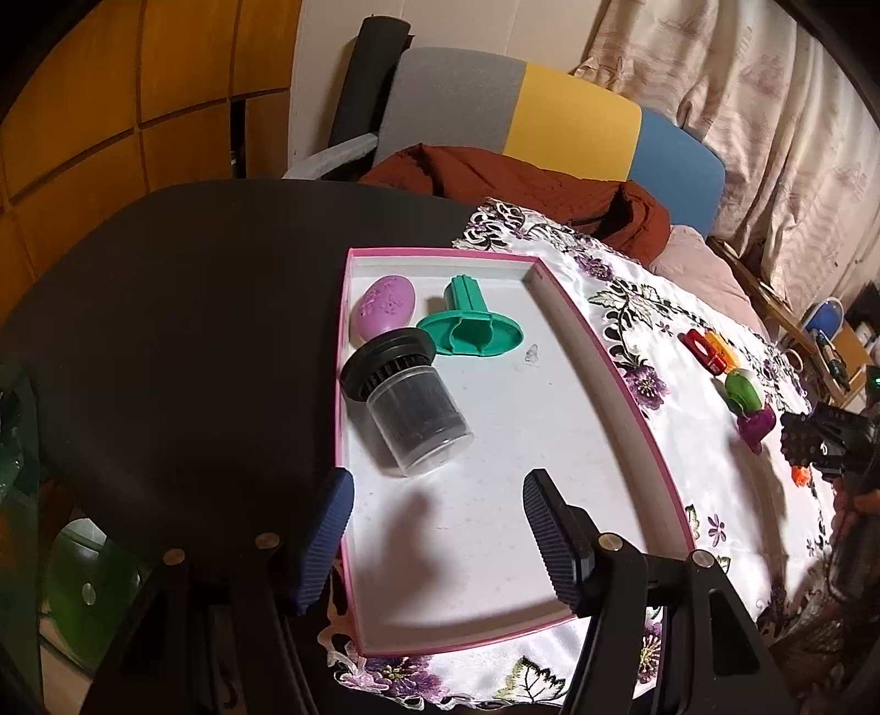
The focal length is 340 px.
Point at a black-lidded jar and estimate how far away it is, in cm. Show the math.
Position in the image: (407, 398)
Opposite edges: (375, 337), (431, 470)
Apparent span = √((431 − 375)² + (470 − 337)²) = 144 px
Real span ≈ 8.0 cm
Distance = focal length × real span / apparent span = 340 × 8.0 / 144 = 18.9 cm
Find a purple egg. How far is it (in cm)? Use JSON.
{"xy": [384, 306], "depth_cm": 23.7}
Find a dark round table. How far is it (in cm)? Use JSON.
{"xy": [192, 307], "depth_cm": 24.5}
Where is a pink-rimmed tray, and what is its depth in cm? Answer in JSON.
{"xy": [621, 385], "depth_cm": 22.0}
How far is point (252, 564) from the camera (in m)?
0.063
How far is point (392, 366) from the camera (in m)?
0.179
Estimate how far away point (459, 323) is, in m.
0.233
